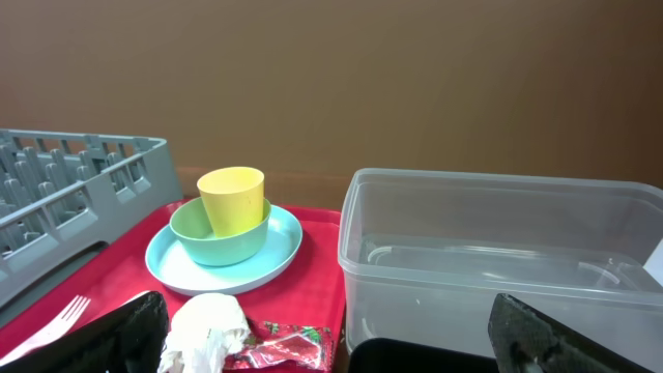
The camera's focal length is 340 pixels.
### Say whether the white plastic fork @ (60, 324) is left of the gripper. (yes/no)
yes

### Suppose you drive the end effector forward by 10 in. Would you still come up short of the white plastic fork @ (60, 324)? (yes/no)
no

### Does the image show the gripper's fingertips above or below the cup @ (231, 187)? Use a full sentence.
The gripper's fingertips appear below the cup @ (231, 187) in the image.

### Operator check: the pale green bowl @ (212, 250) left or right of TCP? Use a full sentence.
The side of the gripper that the pale green bowl @ (212, 250) is on is the left.

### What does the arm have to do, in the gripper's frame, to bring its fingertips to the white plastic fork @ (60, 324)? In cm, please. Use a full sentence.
Measured from the fingertips in the gripper frame, the white plastic fork @ (60, 324) lies 25.1 cm left, 17.6 cm down and 15.4 cm forward.

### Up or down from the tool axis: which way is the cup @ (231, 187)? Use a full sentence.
In the gripper's frame, the vertical direction toward the cup @ (231, 187) is down.

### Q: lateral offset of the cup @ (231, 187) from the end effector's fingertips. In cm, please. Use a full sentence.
To be in line with the cup @ (231, 187), the fingertips should slide 11.5 cm left.

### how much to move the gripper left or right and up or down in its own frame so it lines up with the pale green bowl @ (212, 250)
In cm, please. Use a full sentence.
To line the gripper up with the pale green bowl @ (212, 250) in its own frame, it should move 12.6 cm left and 14.2 cm down.

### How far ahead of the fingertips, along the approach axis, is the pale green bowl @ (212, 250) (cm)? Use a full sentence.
For the fingertips to be even with the pale green bowl @ (212, 250), the arm must advance 22.7 cm.

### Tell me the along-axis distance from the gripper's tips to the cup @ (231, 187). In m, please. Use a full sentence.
Along the gripper's pointing direction, the cup @ (231, 187) lies ahead of the fingertips by 0.284 m.

